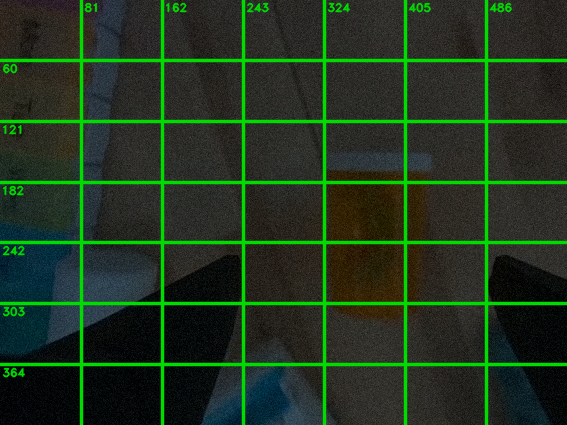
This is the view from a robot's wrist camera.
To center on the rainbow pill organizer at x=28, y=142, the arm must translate left.
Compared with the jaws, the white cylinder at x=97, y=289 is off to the left.
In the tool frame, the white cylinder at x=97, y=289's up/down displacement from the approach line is 4 cm down.
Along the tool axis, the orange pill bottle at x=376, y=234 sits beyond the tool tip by 5 cm.
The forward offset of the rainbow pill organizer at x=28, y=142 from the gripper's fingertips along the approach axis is 8 cm.
